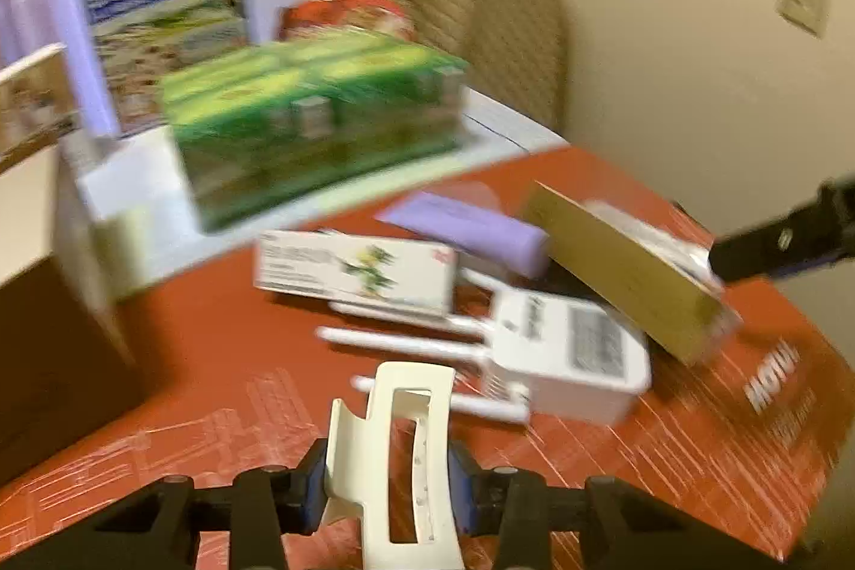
width (the small white box at <402, 275>): 3.9 cm
more distant of the red MOTUL board at <738, 440> / the brown box at <29, 364>: the red MOTUL board
